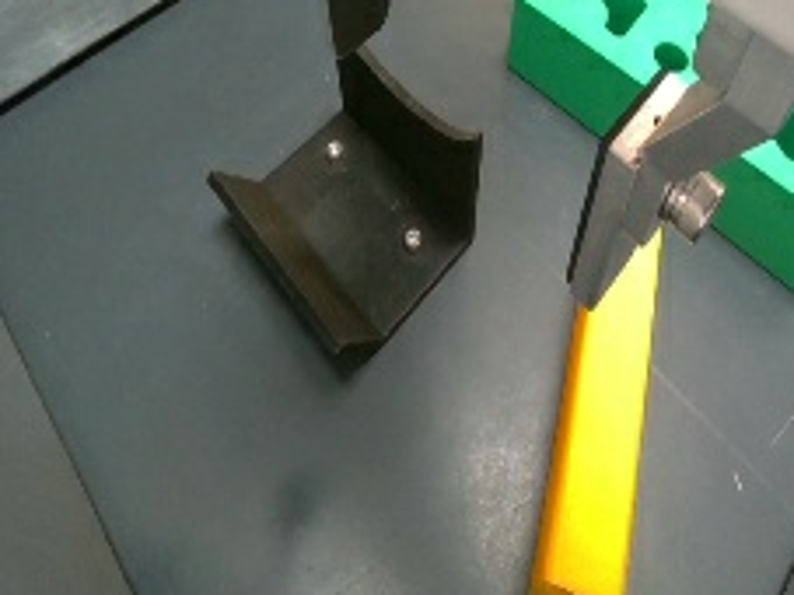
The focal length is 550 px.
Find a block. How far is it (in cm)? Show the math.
Pixel: (578, 572)
Opposite edges: (557, 428), (637, 437)
Apparent span = √((637 - 557)² + (437 - 428)²) = 81 px
Physical span ≈ 3.5 cm
Depth = focal length × physical span / apparent span = 550 × 3.5 / 81 = 23.8 cm
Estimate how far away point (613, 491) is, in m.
0.23
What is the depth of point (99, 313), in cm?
32.0
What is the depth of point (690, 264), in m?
0.34
